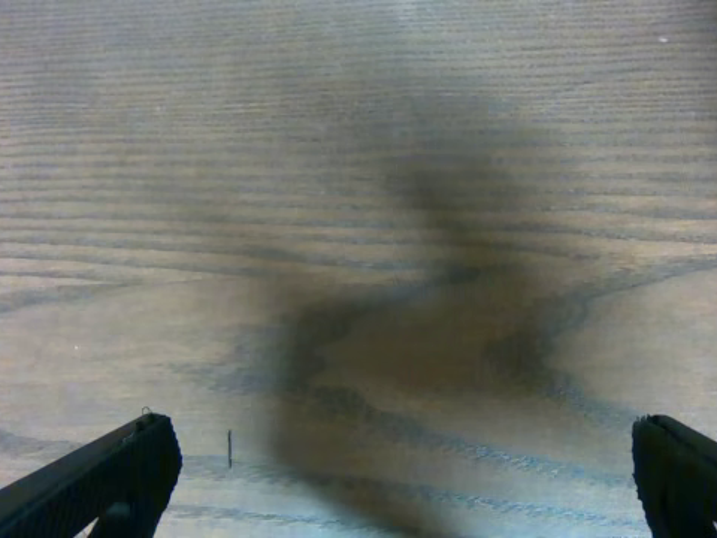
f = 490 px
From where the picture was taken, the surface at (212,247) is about 20.9 centimetres away.
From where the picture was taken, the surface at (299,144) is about 21.5 centimetres away.
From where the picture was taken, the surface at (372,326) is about 18.9 centimetres away.
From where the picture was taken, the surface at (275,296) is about 19.9 centimetres away.
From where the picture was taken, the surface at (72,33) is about 25.1 centimetres away.
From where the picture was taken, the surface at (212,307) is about 20.2 centimetres away.
